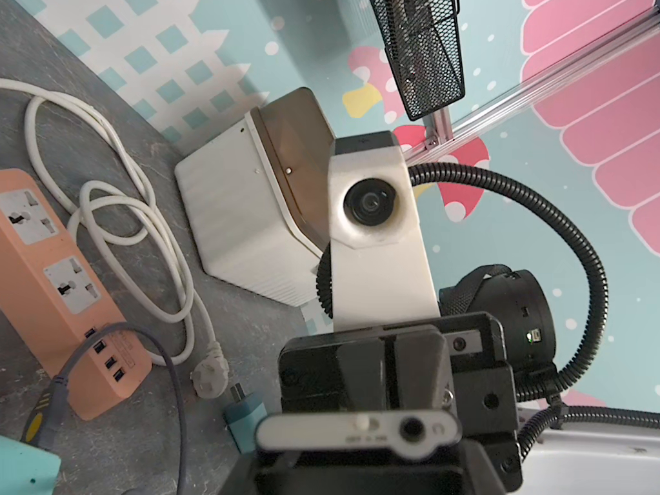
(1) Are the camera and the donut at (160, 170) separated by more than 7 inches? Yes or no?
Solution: I don't see any donut in this image.
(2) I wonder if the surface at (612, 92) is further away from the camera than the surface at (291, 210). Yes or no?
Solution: Yes
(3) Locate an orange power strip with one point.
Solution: (30, 275)
